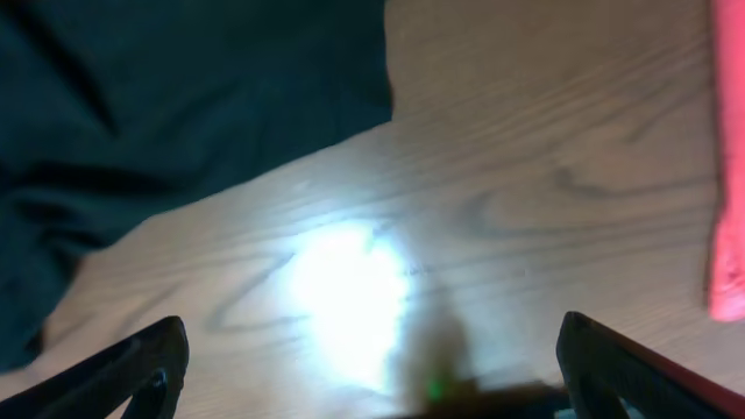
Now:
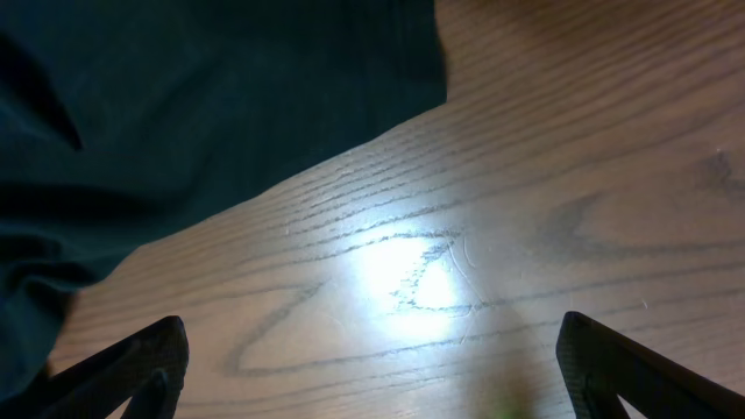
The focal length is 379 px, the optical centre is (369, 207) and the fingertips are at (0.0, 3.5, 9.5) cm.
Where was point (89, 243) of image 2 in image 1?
[105, 214]
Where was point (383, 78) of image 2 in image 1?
[349, 102]
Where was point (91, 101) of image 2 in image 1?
[130, 104]
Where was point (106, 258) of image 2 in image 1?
[117, 228]
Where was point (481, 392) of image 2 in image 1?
[413, 344]
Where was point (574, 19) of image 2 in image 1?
[476, 73]
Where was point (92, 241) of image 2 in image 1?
[108, 212]
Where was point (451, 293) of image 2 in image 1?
[393, 263]
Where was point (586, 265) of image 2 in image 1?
[485, 243]
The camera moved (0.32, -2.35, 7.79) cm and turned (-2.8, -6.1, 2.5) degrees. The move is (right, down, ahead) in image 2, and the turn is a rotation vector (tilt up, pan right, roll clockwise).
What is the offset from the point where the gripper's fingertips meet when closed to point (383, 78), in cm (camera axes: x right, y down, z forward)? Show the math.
Match in image 1: (349, 102)
Lens distortion: small
With the camera's turn undone = (349, 102) rotated by (2.8, 6.1, -2.5) degrees = (384, 82)
Shift in y = 82 - 78 = 4 px, too small to triangulate
Estimated depth ~ 18.5 cm
Right of the camera = (x - centre x) * depth / focal length = (383 - 369) * 18.5 / 379 = 0.7 cm
Down from the camera = (y - centre y) * depth / focal length = (78 - 207) * 18.5 / 379 = -6.3 cm
From the fingertips = (right, down, depth) - fingertips = (0.7, -6.3, 18.5) - (0.0, 3.5, 9.5) = (0.7, -9.8, 9.0) cm
Between the fingers? no
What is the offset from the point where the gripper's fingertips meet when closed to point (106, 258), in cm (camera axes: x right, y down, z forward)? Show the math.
Match in image 1: (117, 228)
Lens distortion: small
With the camera's turn undone = (117, 228) rotated by (2.8, 6.1, -2.5) degrees = (173, 218)
Shift in x = 173 - 106 = 67 px
Pixels from centre = 173 - 369 = -196 px
Depth = (focal length * move right - pixels from centre * move ahead) / shift = (379 * 0.32 - (-196) * 7.79) / 67 = (121.28 - (-1526.84)) / 67 = 1648.12 / 67 = 24.6 cm
Right of the camera ~ -17.2 cm
Down from the camera ~ 3.4 cm
From the fingertips = (right, down, depth) - fingertips = (-17.2, 3.4, 24.6) - (0.0, 3.5, 9.5) = (-17.2, -0.1, 15.1) cm
Between the fingers? no
